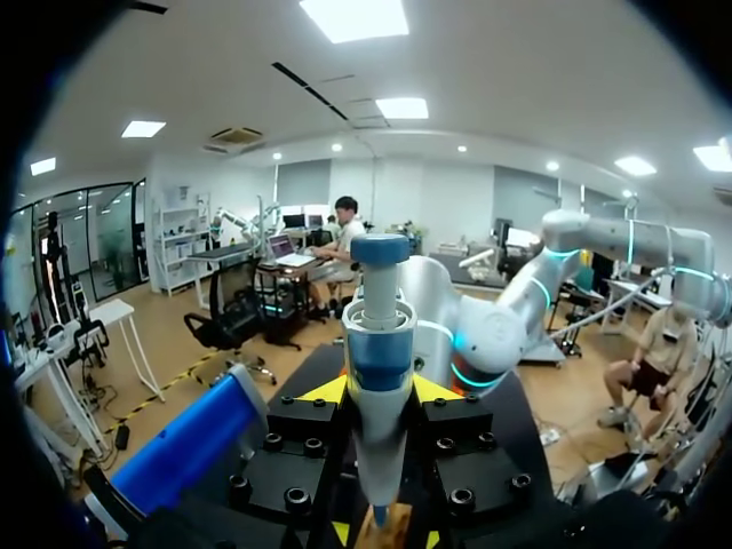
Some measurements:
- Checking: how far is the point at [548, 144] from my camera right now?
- 2.60 meters.
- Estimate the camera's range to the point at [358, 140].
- 3.81 meters.
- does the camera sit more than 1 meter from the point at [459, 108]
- Yes.
